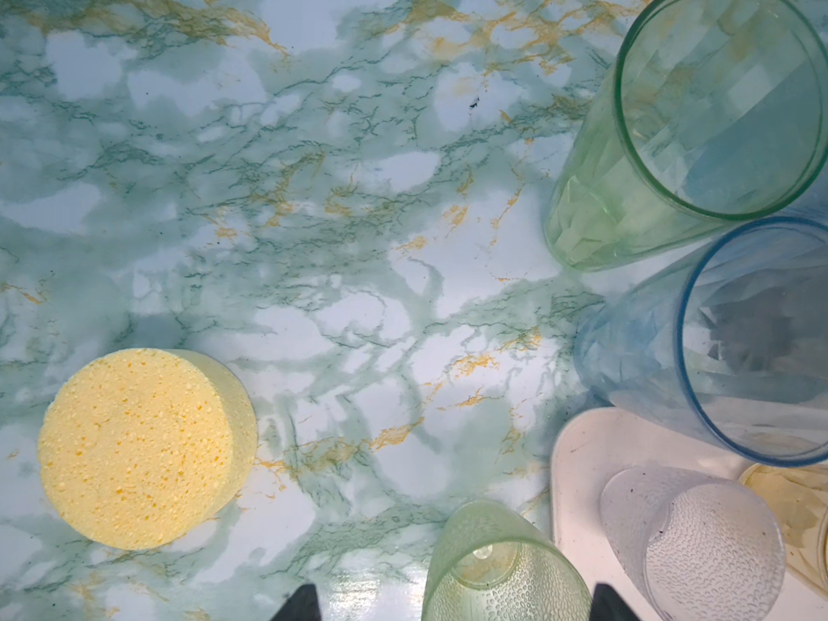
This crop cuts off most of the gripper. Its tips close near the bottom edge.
Input: I need to line up with the yellow sponge. How far sideways, in cm?
Output: 16.5 centimetres left.
Input: Along the approach direction, how far must the gripper still advance to reach the yellow sponge, in cm?
Output: 13.5 centimetres.
